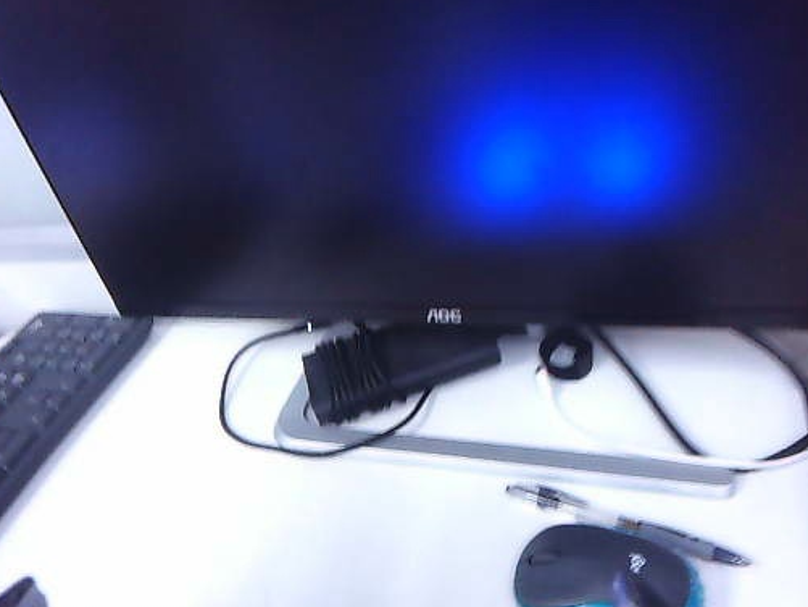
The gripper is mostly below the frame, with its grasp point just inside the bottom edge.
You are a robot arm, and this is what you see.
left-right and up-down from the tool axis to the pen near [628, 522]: right: 13.5 cm, down: 25.6 cm
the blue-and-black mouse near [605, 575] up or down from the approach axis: down
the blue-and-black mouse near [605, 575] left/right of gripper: right
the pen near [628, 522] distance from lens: 42.9 cm
